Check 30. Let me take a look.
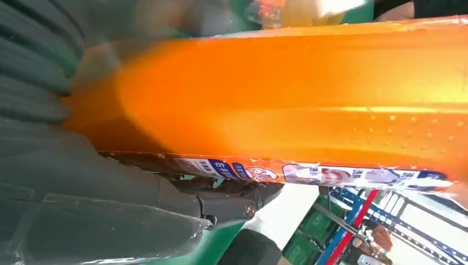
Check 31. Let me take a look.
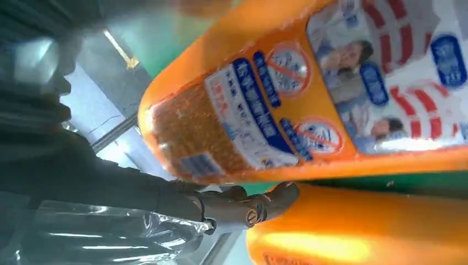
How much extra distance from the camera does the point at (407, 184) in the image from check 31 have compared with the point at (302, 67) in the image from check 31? approximately 0.07 m
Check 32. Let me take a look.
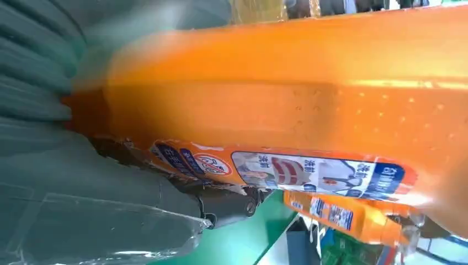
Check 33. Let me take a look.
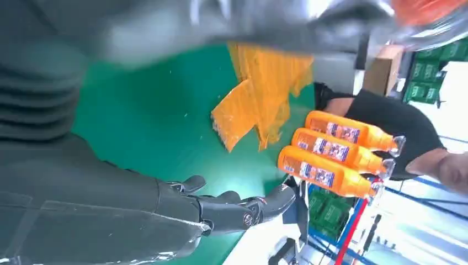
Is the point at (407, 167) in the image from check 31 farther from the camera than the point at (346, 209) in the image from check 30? no
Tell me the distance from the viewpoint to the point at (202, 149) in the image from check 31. approximately 0.12 m
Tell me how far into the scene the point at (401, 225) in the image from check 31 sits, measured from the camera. approximately 0.12 m
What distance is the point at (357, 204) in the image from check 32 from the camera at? approximately 0.52 m
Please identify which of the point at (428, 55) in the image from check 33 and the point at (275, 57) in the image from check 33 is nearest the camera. the point at (275, 57) in the image from check 33
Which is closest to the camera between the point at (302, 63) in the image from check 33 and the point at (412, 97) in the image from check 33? the point at (302, 63) in the image from check 33
